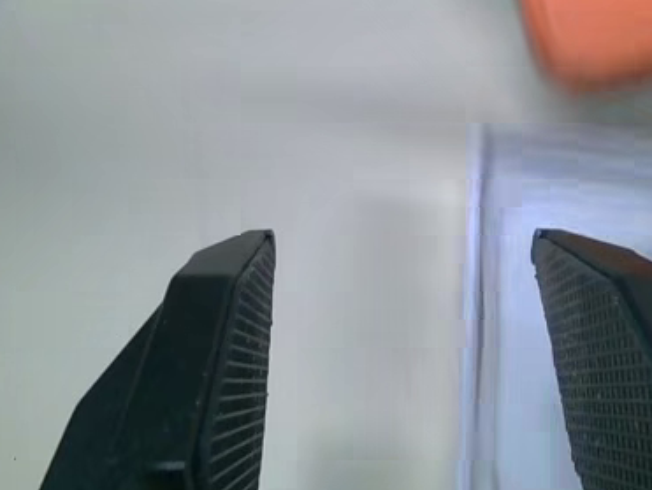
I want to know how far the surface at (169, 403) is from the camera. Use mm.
around 64 millimeters
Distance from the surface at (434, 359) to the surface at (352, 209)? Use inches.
around 1.5 inches
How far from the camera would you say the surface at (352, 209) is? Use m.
around 0.152 meters
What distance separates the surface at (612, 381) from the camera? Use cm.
around 7.3 centimeters
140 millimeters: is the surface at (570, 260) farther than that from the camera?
no
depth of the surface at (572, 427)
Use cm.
around 9.6 centimeters
